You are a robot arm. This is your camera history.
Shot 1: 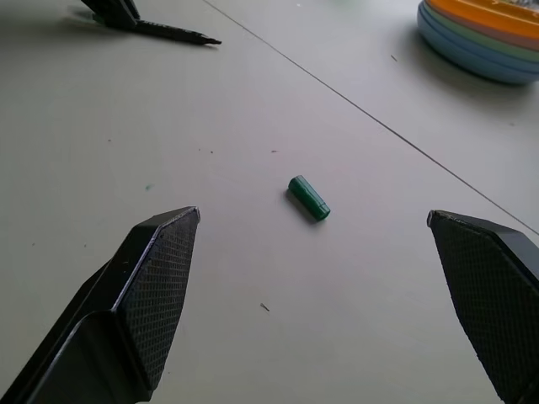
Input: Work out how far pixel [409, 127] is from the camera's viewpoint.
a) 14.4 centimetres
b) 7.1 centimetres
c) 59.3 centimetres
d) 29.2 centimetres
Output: d) 29.2 centimetres
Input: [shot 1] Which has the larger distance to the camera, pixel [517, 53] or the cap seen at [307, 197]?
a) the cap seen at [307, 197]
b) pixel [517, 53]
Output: b) pixel [517, 53]
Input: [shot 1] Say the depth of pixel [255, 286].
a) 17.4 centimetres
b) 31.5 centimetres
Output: a) 17.4 centimetres
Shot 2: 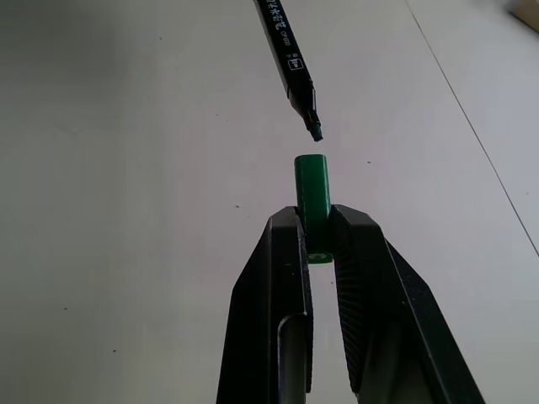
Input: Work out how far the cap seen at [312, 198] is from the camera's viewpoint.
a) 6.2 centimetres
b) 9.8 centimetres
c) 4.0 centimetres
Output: b) 9.8 centimetres
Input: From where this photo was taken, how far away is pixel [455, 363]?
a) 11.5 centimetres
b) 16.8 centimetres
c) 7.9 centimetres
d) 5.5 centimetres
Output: d) 5.5 centimetres
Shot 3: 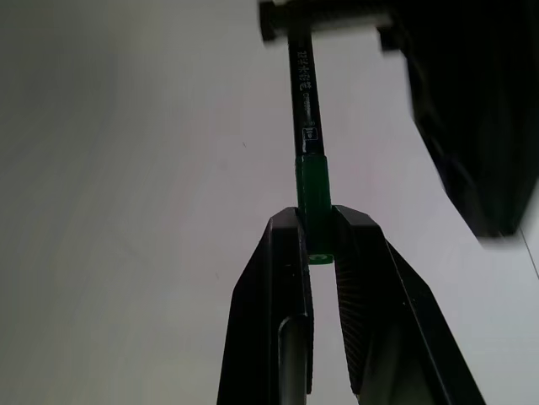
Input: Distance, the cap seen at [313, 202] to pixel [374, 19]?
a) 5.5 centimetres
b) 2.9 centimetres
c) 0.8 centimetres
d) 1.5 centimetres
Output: a) 5.5 centimetres
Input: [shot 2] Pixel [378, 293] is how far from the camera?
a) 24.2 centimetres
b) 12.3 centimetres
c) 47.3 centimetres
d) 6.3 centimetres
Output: d) 6.3 centimetres
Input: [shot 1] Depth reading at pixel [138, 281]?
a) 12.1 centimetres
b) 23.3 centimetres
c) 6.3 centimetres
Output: c) 6.3 centimetres
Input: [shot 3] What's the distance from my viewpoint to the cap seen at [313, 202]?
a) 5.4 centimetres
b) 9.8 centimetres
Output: b) 9.8 centimetres
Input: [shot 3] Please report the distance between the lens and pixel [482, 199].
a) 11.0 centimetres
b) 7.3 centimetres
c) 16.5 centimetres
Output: b) 7.3 centimetres
